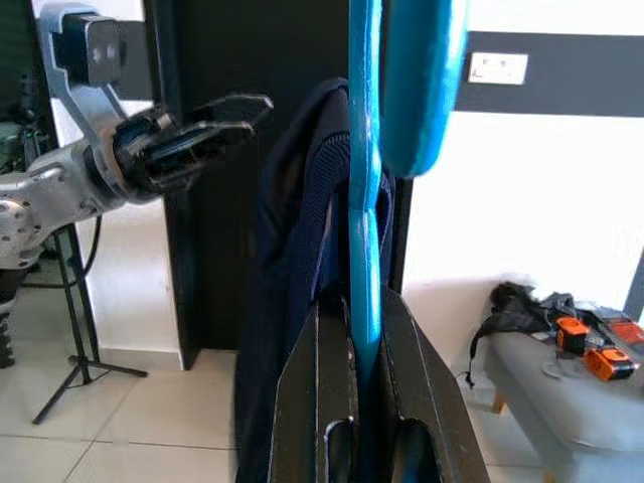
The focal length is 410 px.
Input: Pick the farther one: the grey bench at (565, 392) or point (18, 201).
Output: The grey bench at (565, 392).
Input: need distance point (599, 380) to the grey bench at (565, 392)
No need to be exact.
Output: 11 centimetres.
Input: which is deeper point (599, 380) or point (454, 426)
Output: Point (599, 380).
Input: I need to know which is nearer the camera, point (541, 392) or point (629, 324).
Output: Point (541, 392).
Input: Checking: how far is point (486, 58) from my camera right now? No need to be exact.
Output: 114 centimetres.
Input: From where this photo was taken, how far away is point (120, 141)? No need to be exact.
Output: 29 centimetres.
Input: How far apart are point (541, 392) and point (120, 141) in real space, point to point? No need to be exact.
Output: 110 centimetres.
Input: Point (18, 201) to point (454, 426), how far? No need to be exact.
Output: 35 centimetres.
